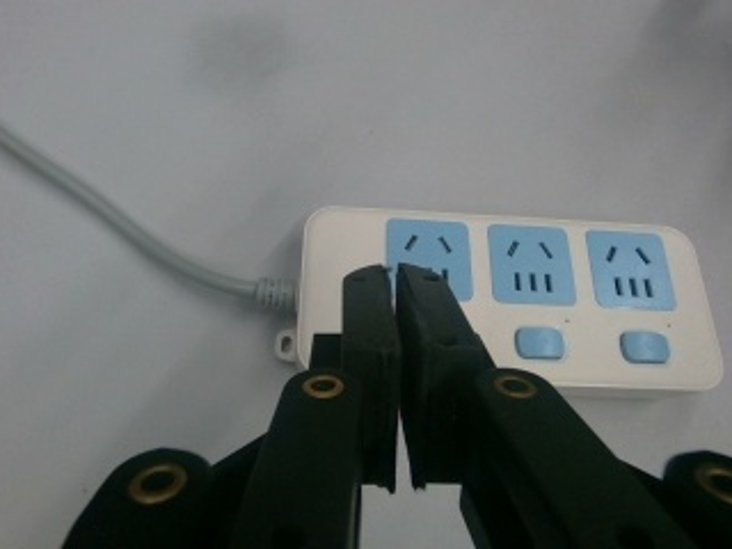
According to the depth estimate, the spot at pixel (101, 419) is 19.6 cm from the camera.
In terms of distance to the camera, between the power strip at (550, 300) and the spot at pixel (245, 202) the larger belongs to the spot at pixel (245, 202).
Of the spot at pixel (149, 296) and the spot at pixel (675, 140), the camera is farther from the spot at pixel (675, 140).
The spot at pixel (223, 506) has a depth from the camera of 5.7 cm.
